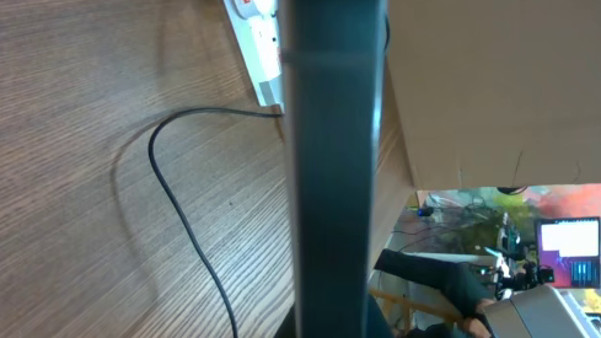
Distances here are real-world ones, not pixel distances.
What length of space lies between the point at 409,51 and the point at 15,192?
26.24 inches

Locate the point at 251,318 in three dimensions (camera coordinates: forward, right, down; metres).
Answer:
(0.453, -0.054, 0.169)

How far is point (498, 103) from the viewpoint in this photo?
0.718m

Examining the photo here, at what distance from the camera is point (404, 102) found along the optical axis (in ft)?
2.694

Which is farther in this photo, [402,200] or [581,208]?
[581,208]

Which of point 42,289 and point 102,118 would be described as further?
point 102,118

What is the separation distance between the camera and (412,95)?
80.0 cm

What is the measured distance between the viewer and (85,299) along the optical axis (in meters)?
0.308

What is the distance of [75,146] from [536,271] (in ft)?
6.354

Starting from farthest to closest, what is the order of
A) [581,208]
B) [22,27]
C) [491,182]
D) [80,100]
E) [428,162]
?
[581,208] > [428,162] > [491,182] > [80,100] > [22,27]

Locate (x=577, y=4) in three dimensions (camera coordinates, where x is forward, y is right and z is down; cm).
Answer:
(57.7, 42.9, -25.6)

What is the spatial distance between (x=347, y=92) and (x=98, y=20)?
1.118 ft

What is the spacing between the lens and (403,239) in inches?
98.07

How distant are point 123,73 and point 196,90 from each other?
7.4 centimetres

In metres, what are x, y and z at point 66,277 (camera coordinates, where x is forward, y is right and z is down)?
(0.298, -0.166, 0.077)

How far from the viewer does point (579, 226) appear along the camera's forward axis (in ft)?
6.634

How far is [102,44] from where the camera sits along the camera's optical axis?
0.326 m

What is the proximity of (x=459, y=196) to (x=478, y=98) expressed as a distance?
1.838m

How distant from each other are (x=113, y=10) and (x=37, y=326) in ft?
0.791

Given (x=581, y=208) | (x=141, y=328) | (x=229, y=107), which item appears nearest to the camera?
(x=141, y=328)

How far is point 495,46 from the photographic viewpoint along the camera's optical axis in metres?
0.667

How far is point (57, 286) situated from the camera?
293mm

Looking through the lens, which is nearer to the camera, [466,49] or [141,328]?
[141,328]
